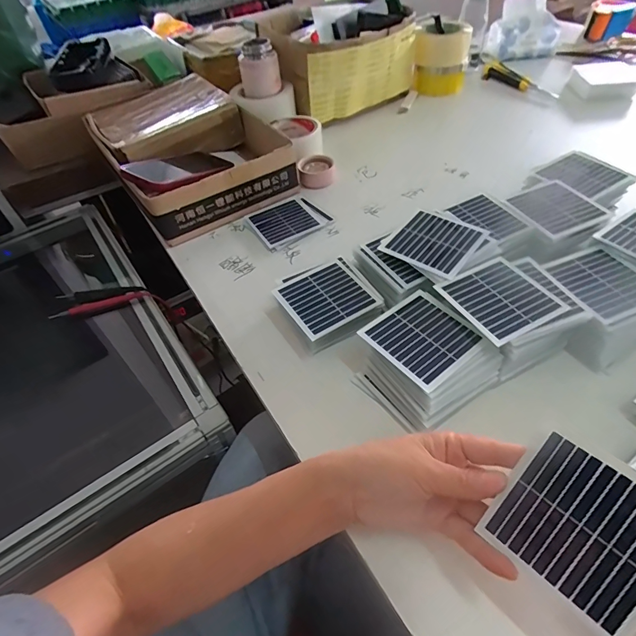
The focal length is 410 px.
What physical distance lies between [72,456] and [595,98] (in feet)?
4.49

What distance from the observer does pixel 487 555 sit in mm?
264

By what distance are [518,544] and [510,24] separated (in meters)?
1.13

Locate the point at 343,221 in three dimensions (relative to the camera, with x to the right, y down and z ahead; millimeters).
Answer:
(37, -141, 595)

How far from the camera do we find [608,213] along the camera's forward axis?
1.570 ft

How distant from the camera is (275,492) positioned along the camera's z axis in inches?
12.18

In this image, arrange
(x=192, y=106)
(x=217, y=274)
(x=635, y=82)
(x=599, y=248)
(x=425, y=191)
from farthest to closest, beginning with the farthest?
(x=635, y=82) → (x=192, y=106) → (x=425, y=191) → (x=217, y=274) → (x=599, y=248)

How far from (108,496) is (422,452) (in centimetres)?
31.9

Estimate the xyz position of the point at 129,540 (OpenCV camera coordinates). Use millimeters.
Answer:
(-147, 173, 316)

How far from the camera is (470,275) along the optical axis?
16.58 inches

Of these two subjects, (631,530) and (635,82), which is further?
(635,82)

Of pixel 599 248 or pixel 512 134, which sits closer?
pixel 599 248

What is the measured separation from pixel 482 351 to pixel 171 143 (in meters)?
0.58

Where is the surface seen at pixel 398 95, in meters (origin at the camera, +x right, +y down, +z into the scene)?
(0.174, -0.480, 0.878)

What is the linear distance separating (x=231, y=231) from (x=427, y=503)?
45.1 cm

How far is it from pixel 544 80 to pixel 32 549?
1127mm

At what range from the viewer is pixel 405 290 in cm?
43.3

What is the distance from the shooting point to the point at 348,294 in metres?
0.45

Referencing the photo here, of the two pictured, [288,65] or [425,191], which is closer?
[425,191]

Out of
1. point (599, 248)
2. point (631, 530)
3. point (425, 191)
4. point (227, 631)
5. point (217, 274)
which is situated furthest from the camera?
point (425, 191)

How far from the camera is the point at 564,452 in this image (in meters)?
0.26

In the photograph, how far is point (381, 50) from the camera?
0.76m

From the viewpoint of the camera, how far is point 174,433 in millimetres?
445
